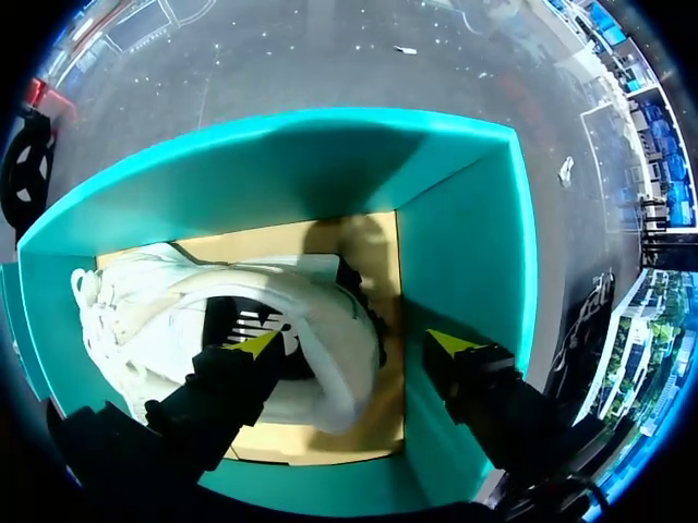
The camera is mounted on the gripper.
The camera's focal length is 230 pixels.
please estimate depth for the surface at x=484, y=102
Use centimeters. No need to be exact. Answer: I'd estimate 21 centimeters.
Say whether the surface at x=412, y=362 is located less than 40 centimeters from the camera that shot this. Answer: Yes.
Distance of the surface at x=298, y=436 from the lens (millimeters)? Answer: Its depth is about 182 millimeters.
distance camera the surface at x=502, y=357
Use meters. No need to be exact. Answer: Estimated at 0.06 meters.
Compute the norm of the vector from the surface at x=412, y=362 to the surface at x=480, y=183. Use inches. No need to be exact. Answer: About 6 inches, straight-line.
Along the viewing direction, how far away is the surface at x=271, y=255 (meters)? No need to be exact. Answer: Its depth is about 0.18 meters.
